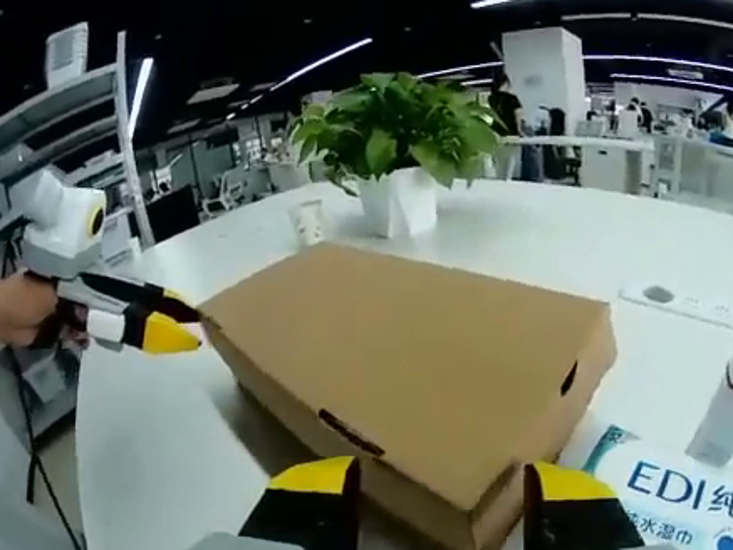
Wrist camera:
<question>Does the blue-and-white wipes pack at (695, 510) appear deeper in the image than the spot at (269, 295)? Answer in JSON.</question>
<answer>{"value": false}</answer>
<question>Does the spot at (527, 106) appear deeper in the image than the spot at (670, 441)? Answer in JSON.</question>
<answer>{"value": true}</answer>
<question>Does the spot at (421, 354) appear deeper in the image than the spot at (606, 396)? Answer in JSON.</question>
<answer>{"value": false}</answer>
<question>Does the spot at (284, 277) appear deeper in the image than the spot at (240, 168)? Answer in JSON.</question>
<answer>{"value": false}</answer>
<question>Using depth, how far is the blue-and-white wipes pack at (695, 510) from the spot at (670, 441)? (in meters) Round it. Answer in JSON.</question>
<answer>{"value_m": 0.12}</answer>
